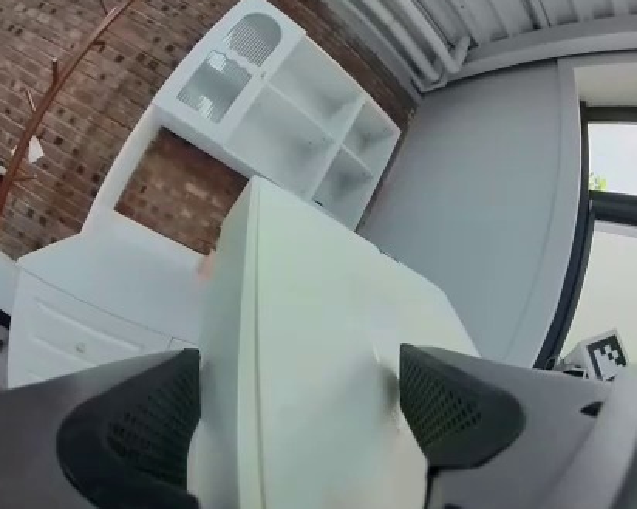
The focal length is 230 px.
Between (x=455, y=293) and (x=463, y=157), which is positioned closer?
(x=455, y=293)

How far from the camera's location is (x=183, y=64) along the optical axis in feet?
1.925

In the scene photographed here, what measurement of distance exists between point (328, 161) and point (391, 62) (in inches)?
46.86

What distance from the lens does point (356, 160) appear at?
1061 mm

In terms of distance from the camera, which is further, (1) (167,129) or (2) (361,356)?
(1) (167,129)

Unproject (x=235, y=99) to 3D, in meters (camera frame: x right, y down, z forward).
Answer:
(-0.297, -0.563, 0.714)

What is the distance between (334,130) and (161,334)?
1.070 meters

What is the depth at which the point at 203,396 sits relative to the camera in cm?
7.9

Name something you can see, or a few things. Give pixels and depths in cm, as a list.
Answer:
- board (305, 406): 7.2 cm

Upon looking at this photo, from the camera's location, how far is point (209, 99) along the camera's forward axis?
0.675 metres

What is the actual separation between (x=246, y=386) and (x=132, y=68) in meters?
1.373

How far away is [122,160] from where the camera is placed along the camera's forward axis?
0.605m

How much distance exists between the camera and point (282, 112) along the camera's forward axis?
3.031 feet

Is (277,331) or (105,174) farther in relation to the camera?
(105,174)

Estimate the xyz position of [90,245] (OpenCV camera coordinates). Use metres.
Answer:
(-0.731, -0.014, 0.561)

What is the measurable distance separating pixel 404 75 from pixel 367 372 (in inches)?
81.82

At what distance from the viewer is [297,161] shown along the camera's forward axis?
3.799 ft

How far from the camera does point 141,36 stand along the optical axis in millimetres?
656
